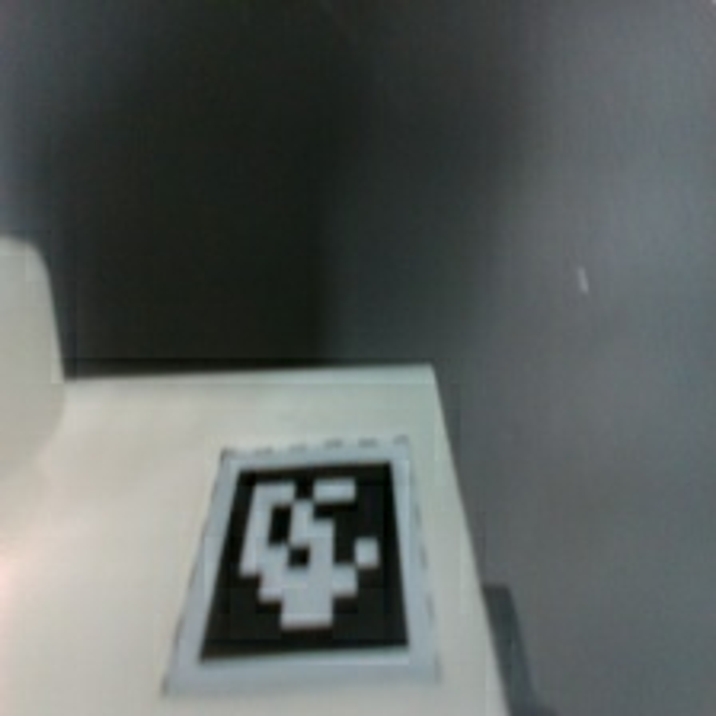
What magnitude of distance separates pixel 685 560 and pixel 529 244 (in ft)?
0.24

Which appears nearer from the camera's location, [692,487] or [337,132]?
[337,132]

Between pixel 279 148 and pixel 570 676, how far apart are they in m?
0.12

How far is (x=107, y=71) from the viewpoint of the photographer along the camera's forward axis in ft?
0.34

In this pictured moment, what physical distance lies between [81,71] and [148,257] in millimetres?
24

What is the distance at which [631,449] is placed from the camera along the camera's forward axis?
0.13 m

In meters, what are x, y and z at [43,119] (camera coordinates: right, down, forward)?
(-0.065, -0.027, 0.103)

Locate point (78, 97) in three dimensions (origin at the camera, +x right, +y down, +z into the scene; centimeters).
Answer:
(-5.8, -2.9, 10.3)

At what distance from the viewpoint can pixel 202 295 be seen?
0.374 ft

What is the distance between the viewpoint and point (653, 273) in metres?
0.12

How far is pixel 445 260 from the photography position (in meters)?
0.12

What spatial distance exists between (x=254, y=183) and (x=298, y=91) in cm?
1.5

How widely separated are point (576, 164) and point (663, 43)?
2.3cm

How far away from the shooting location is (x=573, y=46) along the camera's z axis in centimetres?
10.9

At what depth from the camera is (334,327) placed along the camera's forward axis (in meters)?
0.12

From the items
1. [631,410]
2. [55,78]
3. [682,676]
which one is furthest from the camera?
[682,676]

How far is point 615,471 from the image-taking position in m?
0.13

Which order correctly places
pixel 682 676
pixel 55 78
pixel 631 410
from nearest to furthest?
1. pixel 55 78
2. pixel 631 410
3. pixel 682 676

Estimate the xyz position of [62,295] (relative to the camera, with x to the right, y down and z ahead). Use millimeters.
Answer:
(-66, -7, 111)

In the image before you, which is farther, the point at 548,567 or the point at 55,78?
the point at 548,567

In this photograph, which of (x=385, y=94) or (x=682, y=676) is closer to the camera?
(x=385, y=94)

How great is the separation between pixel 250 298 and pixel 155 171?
2.5cm

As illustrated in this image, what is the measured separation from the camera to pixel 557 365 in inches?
4.93
